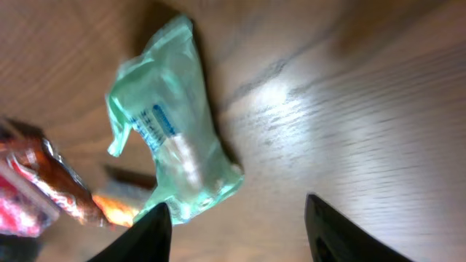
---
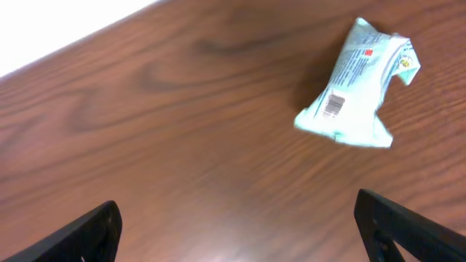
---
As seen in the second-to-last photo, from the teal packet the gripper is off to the right.
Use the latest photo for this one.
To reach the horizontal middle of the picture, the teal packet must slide left.
